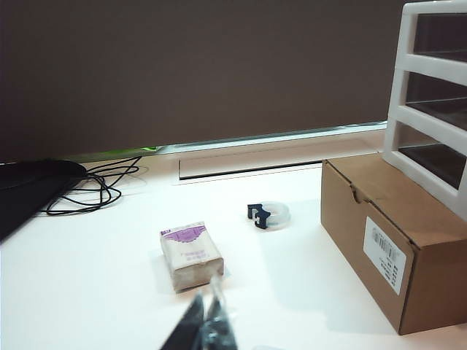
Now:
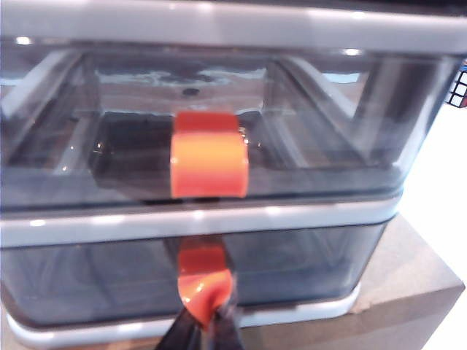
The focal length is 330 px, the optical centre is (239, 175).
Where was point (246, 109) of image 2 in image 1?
out of view
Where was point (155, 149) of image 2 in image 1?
out of view
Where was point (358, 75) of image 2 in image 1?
out of view
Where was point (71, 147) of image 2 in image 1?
out of view
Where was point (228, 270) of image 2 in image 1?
out of view
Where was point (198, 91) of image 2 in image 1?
out of view
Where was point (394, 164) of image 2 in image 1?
out of view
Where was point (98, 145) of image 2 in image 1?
out of view
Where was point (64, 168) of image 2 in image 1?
out of view
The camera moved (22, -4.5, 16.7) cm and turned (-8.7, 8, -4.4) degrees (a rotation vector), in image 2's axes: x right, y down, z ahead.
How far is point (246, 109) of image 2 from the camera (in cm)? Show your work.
In image 1: out of view, so can't triangulate
Estimated depth ≈ 8.8 cm
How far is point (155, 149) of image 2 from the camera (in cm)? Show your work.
In image 1: out of view, so can't triangulate
Estimated depth ≈ 8.9 cm
